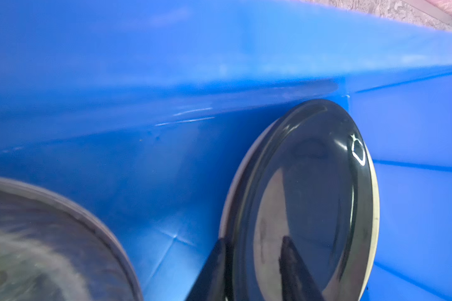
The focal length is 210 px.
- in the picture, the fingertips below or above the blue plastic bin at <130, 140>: below
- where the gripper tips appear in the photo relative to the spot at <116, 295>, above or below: above
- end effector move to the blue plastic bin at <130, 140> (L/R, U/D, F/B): left by 5.8 centimeters, up by 3.7 centimeters, forward by 2.7 centimeters
